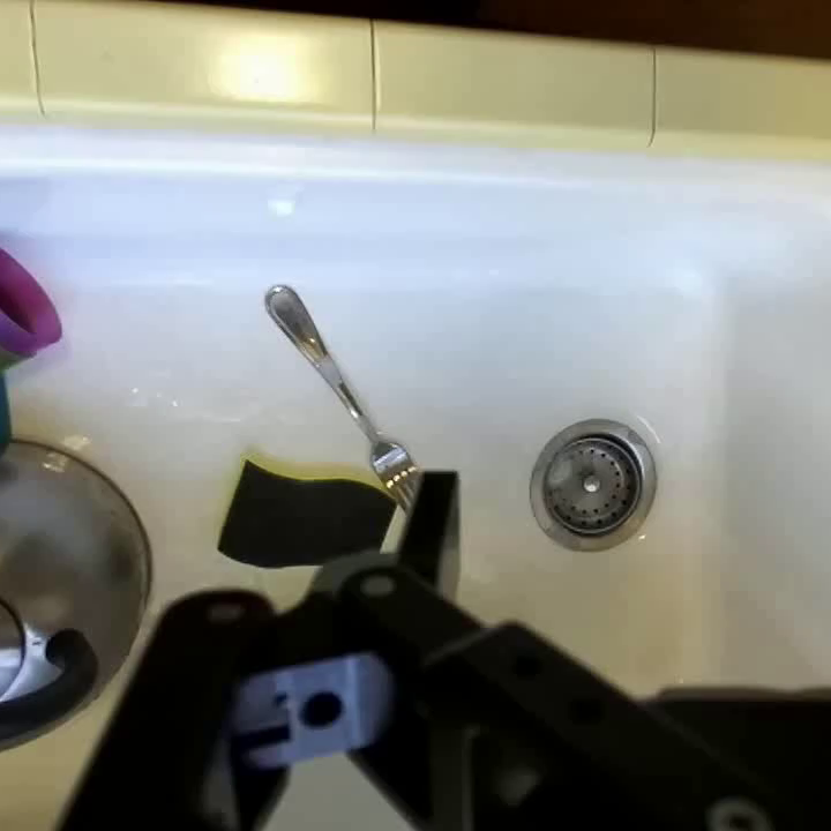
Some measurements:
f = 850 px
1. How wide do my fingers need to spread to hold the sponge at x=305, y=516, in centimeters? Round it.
I'd say 7 cm.
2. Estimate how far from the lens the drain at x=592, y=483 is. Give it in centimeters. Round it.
It's about 71 cm away.
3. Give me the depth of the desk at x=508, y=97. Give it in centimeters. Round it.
The desk at x=508, y=97 sits about 45 cm away.
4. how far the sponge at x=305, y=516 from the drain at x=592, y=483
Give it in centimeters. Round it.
My estimate is 23 cm.
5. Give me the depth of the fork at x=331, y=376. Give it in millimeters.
The fork at x=331, y=376 sits about 629 mm away.
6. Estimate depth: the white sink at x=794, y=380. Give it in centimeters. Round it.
Maybe 64 cm.
